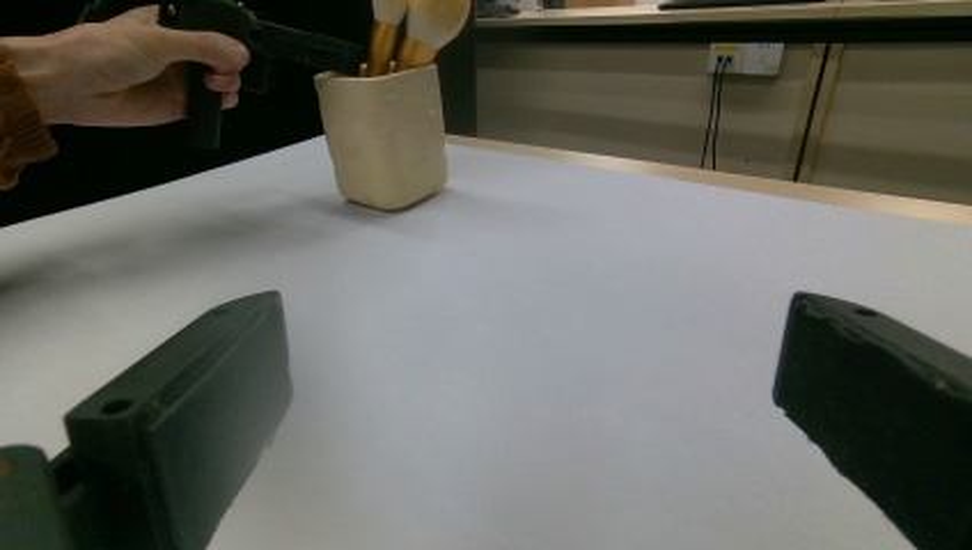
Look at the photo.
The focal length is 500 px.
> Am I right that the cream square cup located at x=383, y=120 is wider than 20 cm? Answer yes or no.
no
